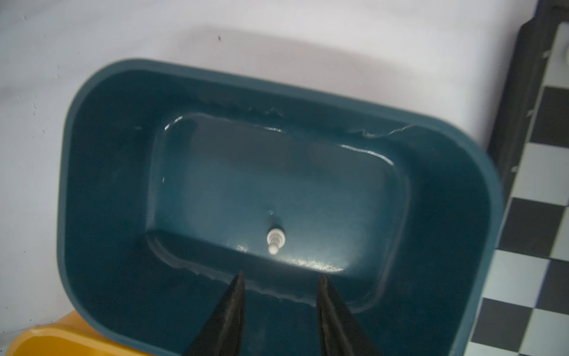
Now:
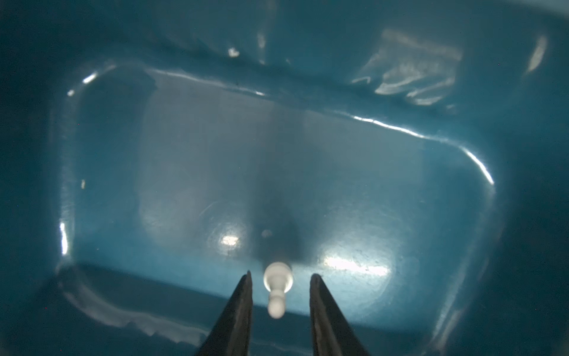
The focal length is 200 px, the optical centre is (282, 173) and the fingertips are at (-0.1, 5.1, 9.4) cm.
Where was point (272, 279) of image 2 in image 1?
[272, 236]
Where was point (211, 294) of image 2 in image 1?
[234, 249]
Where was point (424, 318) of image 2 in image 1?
[371, 269]
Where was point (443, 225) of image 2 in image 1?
[377, 205]
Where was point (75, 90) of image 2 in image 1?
[169, 126]
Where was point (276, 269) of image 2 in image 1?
[275, 231]
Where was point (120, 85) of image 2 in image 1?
[193, 124]
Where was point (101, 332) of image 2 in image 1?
[167, 271]
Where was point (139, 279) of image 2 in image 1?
[191, 239]
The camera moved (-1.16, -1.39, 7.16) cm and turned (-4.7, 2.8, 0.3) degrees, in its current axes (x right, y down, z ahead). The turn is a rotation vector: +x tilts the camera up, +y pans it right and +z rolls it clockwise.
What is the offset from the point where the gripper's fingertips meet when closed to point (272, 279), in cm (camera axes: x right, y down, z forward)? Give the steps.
Same point in image 1: (272, 236)
Lens distortion: small
Corrected for the turn = (272, 236) rotated by (4.7, -2.8, -0.3) degrees = (263, 219)
Shift in y = 219 - 279 = -60 px
Pixels from centre = 219 - 173 = 46 px
Depth = (focal length * move down - pixels from centre * move ahead) / shift = (200 * (-1.39) - 46 * 7.16) / (-60) = (-278 - 329.36) / (-60) = -607.36 / (-60) = 10.1 cm
Right of the camera ≈ -0.5 cm
Down from the camera ≈ 5.0 cm
Offset = (right, down, depth) - fingertips = (-0.5, 5.0, 10.1) - (-0.1, 5.1, 9.4) = (-0.4, -0.1, 0.7) cm
Would closing now pinch that exact spot? maybe
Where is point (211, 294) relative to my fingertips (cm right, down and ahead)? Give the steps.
Same point in image 1: (234, 249)
Lens distortion: small
Corrected for the turn = (234, 249) rotated by (4.7, -2.8, -0.3) degrees = (225, 232)
Shift in y = 232 - 294 = -62 px
Pixels from centre = 232 - 173 = 59 px
Depth = (focal length * move down - pixels from centre * move ahead) / shift = (200 * (-1.39) - 59 * 7.16) / (-62) = (-278 - 422.44) / (-62) = -700.44 / (-62) = 11.3 cm
Right of the camera ≈ -4.0 cm
Down from the camera ≈ 6.4 cm
Offset = (right, down, depth) - fingertips = (-4.0, 6.4, 11.3) - (-0.1, 5.1, 9.4) = (-3.9, 1.3, 1.9) cm
Would closing now pinch that exact spot? no
